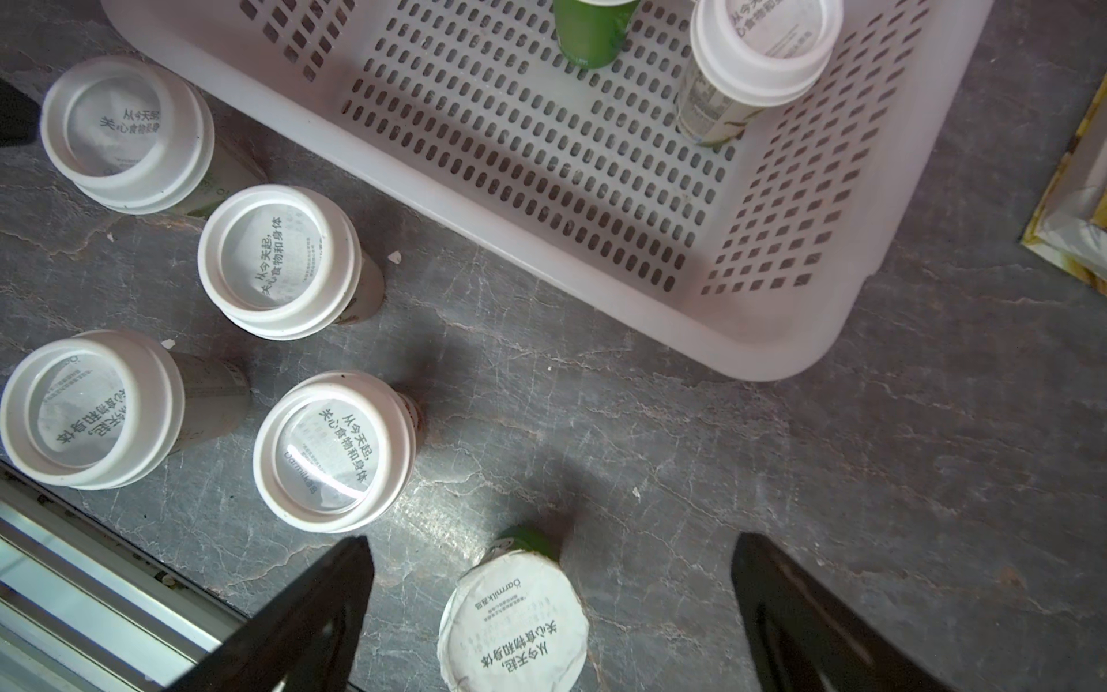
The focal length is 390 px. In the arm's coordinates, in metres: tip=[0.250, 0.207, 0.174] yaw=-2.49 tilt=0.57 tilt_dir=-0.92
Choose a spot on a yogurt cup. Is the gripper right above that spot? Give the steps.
Yogurt cup: pixel (109, 402)
Going straight down, the gripper lands at: (549, 449)
Error right in the picture ≈ -0.210 m
Error up in the picture ≈ 0.032 m
Picture right, in the arm's axes = (cos(yaw), sin(yaw)) = (cos(-2.49), sin(-2.49)) = (-0.795, -0.606)
Picture up, in the arm's axes = (-sin(yaw), cos(yaw)) = (0.606, -0.795)
Move = error right × picture right + error up × picture up = -0.210 × (-0.795, -0.606) + 0.032 × (0.606, -0.795) = (0.186, 0.102) m
Goal = tip + move = (0.250, 0.207) + (0.186, 0.102) = (0.436, 0.309) m
Length of the move = √(0.186² + 0.102²) = 0.212 m
Lined up (within 0.02 m)? 0.212 ≥ 0.02, so no
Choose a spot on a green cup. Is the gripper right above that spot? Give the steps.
Green cup: pixel (594, 22)
Going straight down, the gripper lands at: (549, 449)
Error right in the picture ≈ 0.026 m
Error up in the picture ≈ 0.233 m
Picture right, in the arm's axes = (cos(yaw), sin(yaw)) = (cos(-2.49), sin(-2.49)) = (-0.795, -0.606)
Picture up, in the arm's axes = (-sin(yaw), cos(yaw)) = (0.606, -0.795)
Move = error right × picture right + error up × picture up = 0.026 × (-0.795, -0.606) + 0.233 × (0.606, -0.795) = (0.121, -0.201) m
Goal = tip + move = (0.250, 0.207) + (0.121, -0.201) = (0.371, 0.006) m
Length of the move = √(0.121² + (-0.201)²) = 0.235 m
Lined up (within 0.02 m)? 0.235 ≥ 0.02, so no
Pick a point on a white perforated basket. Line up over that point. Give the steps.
White perforated basket: pixel (724, 248)
Going straight down, the gripper lands at: (549, 449)
Error right in the picture ≈ 0.112 m
Error up in the picture ≈ 0.121 m
Picture right, in the arm's axes = (cos(yaw), sin(yaw)) = (cos(-2.49), sin(-2.49)) = (-0.795, -0.606)
Picture up, in the arm's axes = (-sin(yaw), cos(yaw)) = (0.606, -0.795)
Move = error right × picture right + error up × picture up = 0.112 × (-0.795, -0.606) + 0.121 × (0.606, -0.795) = (-0.016, -0.164) m
Goal = tip + move = (0.250, 0.207) + (-0.016, -0.164) = (0.234, 0.043) m
Length of the move = √((-0.016)² + (-0.164)²) = 0.165 m
Lined up already (within 0.02 m)? 0.165 ≥ 0.02, so no
